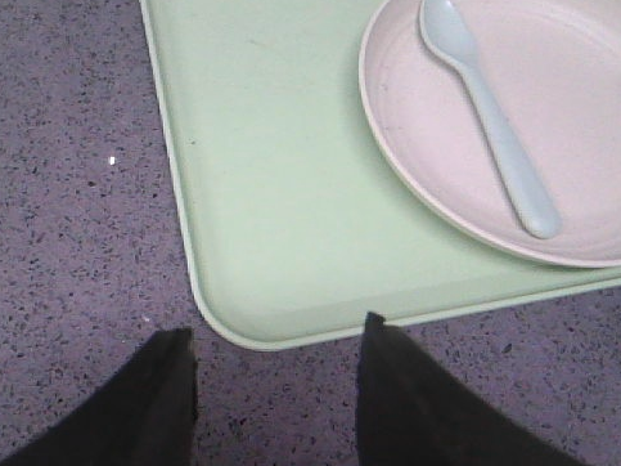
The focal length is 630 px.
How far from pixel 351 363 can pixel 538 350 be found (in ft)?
0.29

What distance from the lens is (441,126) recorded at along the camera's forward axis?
0.35m

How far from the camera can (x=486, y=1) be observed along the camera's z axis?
15.29 inches

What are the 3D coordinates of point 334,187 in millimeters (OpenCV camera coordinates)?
(13, -24, 326)

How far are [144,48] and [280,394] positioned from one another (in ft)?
0.67

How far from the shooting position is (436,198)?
29.4 centimetres

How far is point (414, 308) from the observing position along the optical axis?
0.30 m

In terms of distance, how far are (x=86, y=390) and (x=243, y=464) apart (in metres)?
0.07

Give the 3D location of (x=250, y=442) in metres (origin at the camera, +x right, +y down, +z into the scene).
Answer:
(-0.025, 0.087, 0.264)

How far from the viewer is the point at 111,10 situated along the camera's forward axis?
0.36 meters

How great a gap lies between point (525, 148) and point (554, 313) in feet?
0.30

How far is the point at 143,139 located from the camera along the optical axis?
0.32 m

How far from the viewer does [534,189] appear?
0.33 m

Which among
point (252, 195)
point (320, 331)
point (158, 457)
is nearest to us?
point (158, 457)

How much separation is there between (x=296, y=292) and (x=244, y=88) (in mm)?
123

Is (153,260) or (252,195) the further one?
(252,195)

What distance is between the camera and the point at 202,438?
262 mm

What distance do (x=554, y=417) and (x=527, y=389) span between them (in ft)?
0.05

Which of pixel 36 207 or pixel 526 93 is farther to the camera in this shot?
pixel 526 93

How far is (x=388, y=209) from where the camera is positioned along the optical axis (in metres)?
0.33

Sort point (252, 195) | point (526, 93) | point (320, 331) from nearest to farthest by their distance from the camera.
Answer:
point (320, 331) < point (252, 195) < point (526, 93)

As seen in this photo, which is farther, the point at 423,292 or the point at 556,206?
the point at 556,206

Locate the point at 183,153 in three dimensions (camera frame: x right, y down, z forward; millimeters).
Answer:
(-65, -41, 319)
